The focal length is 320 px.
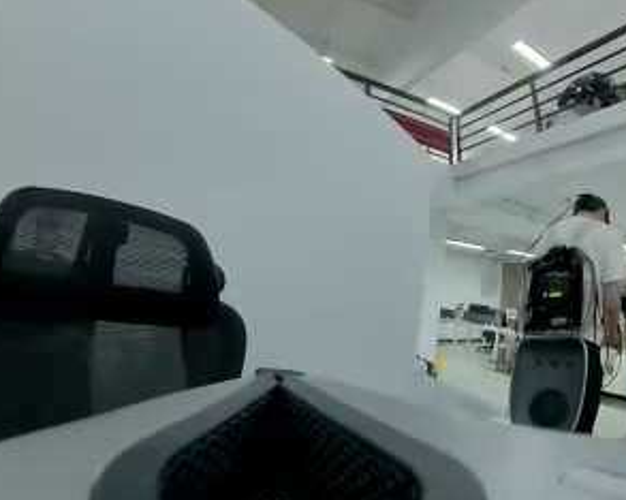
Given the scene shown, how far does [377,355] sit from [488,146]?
390.1 centimetres

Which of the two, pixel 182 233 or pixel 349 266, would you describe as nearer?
pixel 182 233

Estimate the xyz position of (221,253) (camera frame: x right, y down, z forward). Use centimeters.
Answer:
(-43.9, 1.8, 150.0)

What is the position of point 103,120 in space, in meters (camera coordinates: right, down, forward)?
(-1.009, -0.621, 1.291)

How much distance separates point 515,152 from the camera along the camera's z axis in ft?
11.373

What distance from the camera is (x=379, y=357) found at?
1884 millimetres

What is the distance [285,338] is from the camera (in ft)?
5.333

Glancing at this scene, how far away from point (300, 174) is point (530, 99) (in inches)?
148.41

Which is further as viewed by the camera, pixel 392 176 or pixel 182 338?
pixel 392 176

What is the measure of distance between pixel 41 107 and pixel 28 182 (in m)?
0.386

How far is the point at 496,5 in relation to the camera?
389.1cm

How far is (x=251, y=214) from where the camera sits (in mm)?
1567

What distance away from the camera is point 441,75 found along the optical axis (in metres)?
5.664

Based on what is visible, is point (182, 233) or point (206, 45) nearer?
point (182, 233)

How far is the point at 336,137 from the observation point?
1795 millimetres

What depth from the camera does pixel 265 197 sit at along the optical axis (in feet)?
5.257

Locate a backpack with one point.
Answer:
(573,308)

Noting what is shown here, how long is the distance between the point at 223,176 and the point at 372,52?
5762mm
